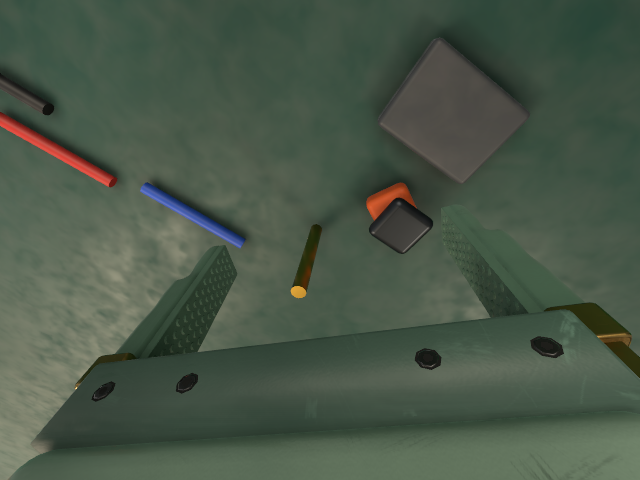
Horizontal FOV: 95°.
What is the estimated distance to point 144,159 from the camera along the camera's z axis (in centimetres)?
38.0

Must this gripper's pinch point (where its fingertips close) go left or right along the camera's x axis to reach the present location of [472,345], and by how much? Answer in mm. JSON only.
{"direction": "right", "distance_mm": 24}

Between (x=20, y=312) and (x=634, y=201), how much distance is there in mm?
1018

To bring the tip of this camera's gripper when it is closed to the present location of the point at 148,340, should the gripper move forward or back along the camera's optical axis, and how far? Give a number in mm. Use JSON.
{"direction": "back", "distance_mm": 55}

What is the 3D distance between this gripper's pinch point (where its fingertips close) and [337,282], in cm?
30.1

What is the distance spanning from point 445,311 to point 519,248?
386 mm

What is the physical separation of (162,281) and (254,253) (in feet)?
0.605

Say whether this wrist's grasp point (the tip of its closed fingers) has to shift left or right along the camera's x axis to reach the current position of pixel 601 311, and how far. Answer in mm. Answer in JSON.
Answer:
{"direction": "right", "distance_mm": 61}

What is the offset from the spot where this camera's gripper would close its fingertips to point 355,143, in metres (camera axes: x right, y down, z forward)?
(0.035, -0.113, 0.183)

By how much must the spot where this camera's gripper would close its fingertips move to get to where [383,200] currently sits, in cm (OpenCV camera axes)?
(6.9, -4.8, 18.9)

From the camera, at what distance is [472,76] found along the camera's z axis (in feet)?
0.881

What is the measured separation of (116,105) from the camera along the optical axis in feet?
1.143

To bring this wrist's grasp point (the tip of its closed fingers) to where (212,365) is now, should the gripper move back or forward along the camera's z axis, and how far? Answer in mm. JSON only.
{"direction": "back", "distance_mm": 87}

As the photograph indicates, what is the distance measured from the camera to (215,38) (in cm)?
30.0

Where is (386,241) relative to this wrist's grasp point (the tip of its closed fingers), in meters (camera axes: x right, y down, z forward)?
(0.074, 0.000, 0.196)

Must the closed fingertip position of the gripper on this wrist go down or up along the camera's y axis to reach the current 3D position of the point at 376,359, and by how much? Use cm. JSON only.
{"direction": "down", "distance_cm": 2.2}

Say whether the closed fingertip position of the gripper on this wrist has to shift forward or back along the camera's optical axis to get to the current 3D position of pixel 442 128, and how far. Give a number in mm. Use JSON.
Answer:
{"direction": "forward", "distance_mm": 142}

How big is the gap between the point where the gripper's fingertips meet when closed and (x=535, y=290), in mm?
91

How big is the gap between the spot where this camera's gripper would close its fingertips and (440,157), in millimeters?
218

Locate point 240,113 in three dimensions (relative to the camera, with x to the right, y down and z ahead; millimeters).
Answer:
(-91, -146, 335)
